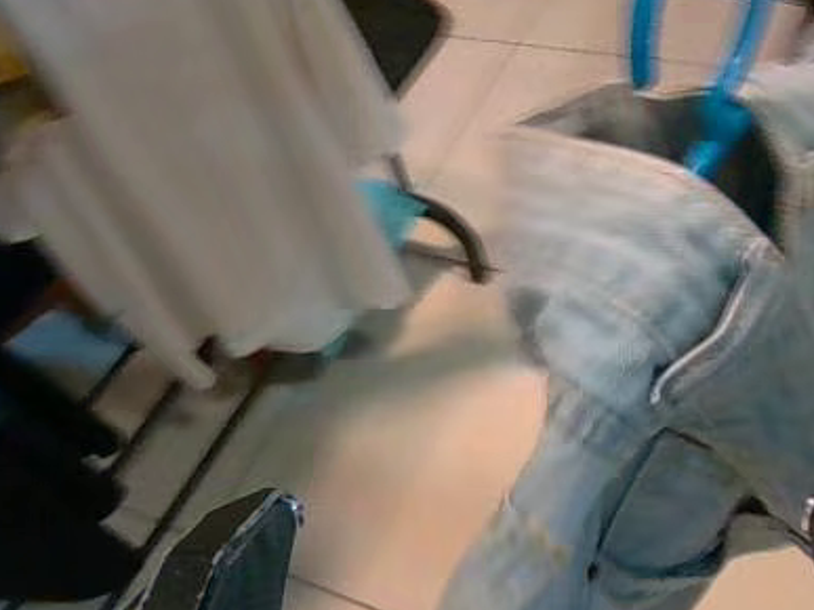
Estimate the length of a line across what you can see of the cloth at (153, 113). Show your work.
Real size ≈ 35.3 cm
Opposite edges: (9, 166), (359, 39)
Size in pixels = sqrt((359 - 9)^2 + (166 - 39)^2) = 372 px
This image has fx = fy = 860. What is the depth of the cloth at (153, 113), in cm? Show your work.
Distance = focal length * real size / size in pixels = 860 * 35.3 / 372 = 81.6 cm
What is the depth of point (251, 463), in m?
1.17
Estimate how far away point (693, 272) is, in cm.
24.1
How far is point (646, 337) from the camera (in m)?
0.24
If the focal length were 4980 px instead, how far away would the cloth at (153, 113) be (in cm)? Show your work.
Distance = focal length * real size / size in pixels = 4980 * 35.3 / 372 = 472.6 cm
